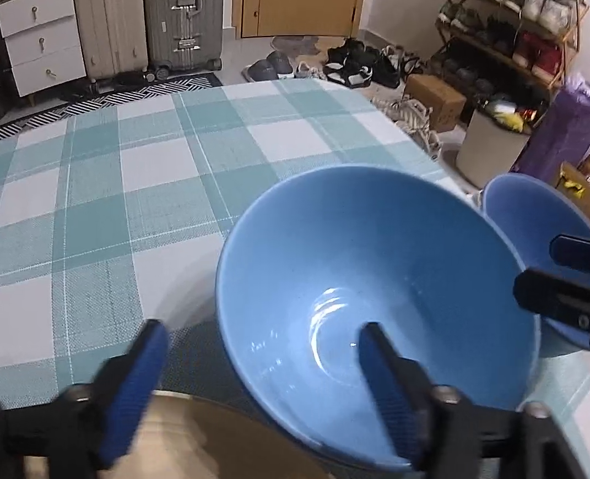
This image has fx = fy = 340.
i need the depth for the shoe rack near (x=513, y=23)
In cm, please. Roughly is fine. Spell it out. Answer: One hundred ten centimetres
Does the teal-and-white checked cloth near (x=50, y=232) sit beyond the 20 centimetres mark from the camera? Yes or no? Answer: Yes
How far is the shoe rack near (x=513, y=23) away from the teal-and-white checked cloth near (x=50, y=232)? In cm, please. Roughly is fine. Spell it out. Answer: One hundred eighty-five centimetres
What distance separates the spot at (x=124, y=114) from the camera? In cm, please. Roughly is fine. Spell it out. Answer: Forty centimetres
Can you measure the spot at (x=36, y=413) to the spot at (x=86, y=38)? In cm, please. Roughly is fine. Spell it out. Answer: One hundred seventy-one centimetres
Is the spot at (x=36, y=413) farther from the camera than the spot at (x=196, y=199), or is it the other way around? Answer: The spot at (x=196, y=199)
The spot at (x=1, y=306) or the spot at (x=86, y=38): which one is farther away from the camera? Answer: The spot at (x=86, y=38)
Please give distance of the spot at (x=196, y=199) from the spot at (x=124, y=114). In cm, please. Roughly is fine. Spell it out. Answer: Twenty-one centimetres
